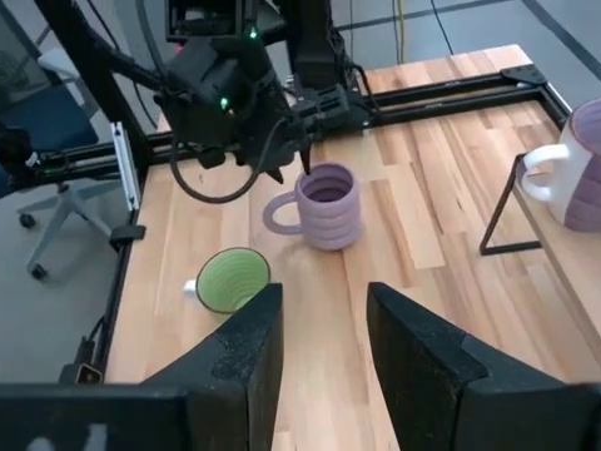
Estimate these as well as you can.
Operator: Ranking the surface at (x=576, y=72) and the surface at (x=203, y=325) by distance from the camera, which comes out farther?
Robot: surface at (x=576, y=72)
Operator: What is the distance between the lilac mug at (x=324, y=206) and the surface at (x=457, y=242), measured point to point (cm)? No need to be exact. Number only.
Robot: 20
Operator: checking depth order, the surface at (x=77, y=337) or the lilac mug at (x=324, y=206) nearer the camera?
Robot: lilac mug at (x=324, y=206)
